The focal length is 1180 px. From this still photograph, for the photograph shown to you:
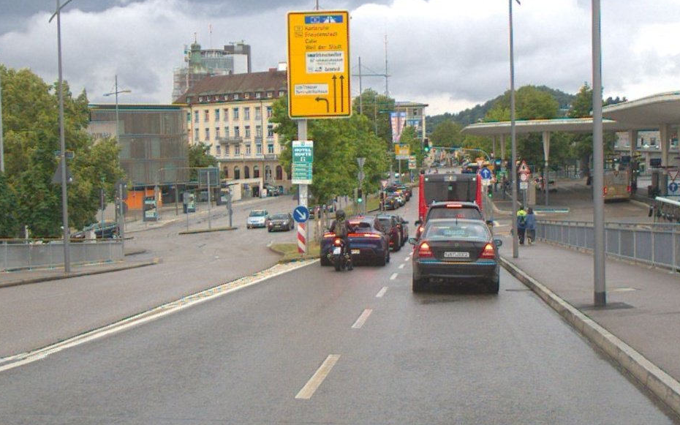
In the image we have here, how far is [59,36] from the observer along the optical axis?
123 feet

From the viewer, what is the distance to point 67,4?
3766cm

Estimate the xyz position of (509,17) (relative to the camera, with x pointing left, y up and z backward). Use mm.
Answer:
(-5346, 5871, -37275)

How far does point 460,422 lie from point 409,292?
13567 millimetres

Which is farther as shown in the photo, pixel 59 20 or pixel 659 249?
pixel 59 20

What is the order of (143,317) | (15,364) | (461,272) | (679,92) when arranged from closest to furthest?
1. (15,364)
2. (143,317)
3. (461,272)
4. (679,92)

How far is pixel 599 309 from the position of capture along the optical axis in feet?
54.9

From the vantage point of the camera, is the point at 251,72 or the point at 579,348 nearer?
the point at 579,348

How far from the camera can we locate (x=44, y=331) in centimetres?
1543

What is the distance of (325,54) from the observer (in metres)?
43.1

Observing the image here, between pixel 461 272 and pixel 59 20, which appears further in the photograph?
pixel 59 20

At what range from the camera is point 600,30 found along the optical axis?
17113mm

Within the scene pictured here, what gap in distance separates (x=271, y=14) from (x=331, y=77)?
3.08 m

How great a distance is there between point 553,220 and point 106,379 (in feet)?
142

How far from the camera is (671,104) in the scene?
55254 mm

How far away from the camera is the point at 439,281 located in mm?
22928

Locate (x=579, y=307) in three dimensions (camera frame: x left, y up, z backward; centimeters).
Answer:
(-343, -130, -1691)

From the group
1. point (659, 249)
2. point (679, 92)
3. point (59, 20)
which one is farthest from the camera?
point (679, 92)

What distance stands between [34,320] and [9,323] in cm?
80

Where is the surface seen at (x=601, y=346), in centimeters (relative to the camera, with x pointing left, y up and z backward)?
(-309, -151, -1397)

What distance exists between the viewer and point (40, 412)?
8.78 m

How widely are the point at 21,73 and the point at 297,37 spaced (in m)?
34.9

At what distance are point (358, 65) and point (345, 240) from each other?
40.7 ft
